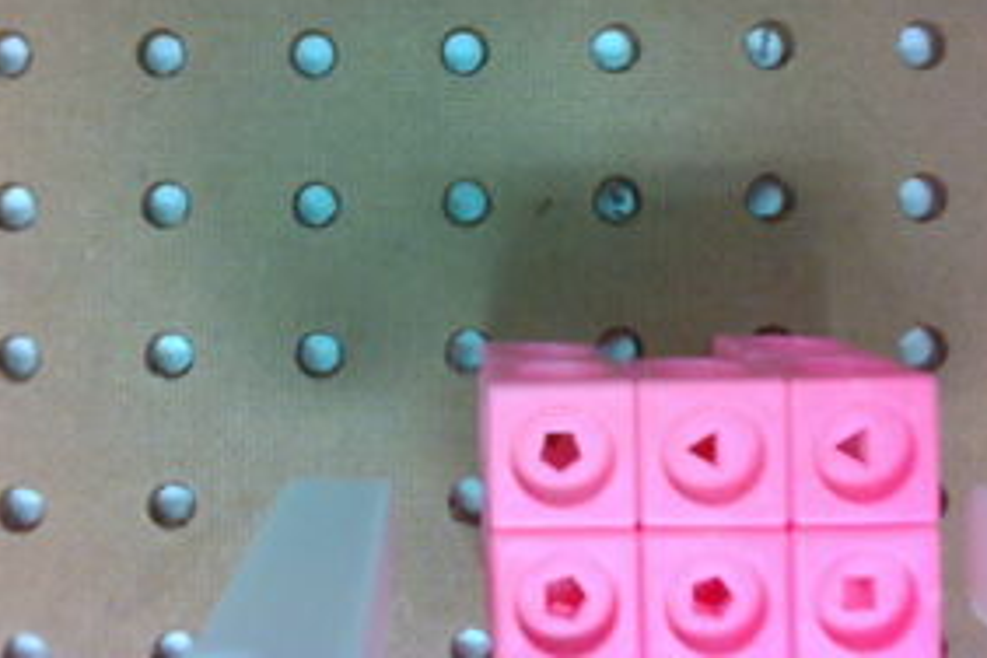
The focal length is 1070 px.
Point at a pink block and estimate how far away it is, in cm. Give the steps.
Pixel: (866, 582)
Edge pixels: (796, 591), (939, 591)
Apparent span = 939 - 796 = 143 px
Actual span: about 1.9 cm
Depth = focal length * actual span / apparent span = 1070 * 1.9 / 143 = 14.2 cm
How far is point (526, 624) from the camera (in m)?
0.142
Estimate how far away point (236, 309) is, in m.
0.180
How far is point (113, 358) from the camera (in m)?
0.181
